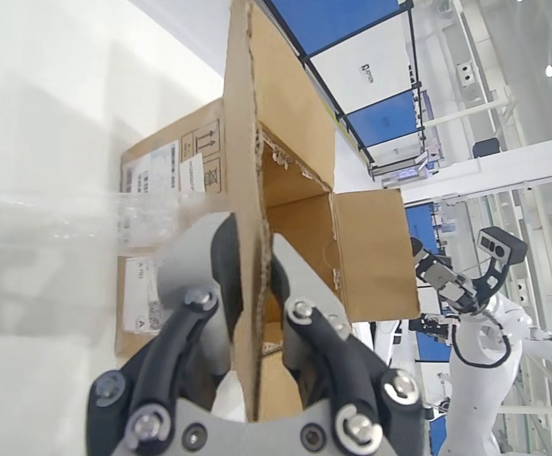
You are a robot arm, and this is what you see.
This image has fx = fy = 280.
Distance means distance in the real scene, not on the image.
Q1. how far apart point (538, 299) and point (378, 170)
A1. 139.4 in

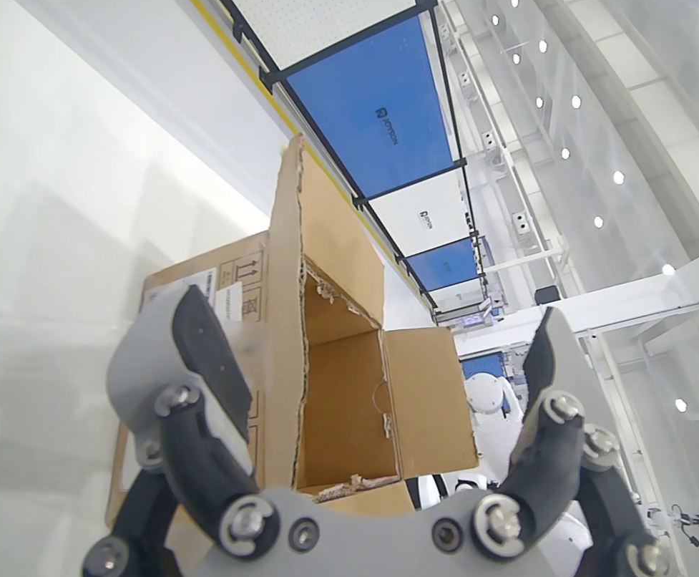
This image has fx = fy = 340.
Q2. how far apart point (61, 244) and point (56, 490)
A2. 7.9 in

